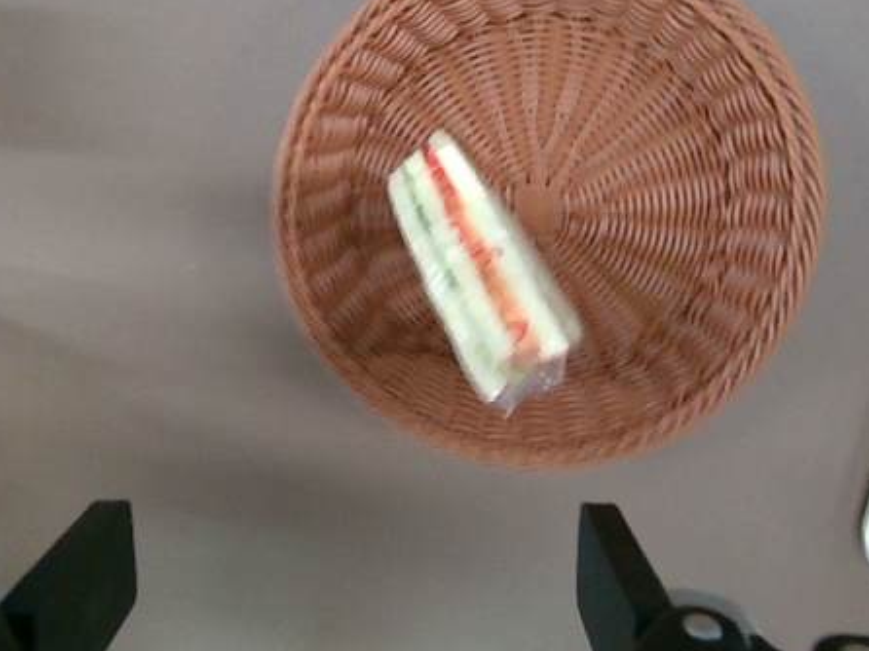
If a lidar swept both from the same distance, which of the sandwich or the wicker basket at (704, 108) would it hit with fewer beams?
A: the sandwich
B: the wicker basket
A
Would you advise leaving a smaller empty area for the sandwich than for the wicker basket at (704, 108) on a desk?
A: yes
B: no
A
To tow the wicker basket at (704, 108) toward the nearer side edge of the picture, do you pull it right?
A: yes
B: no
A
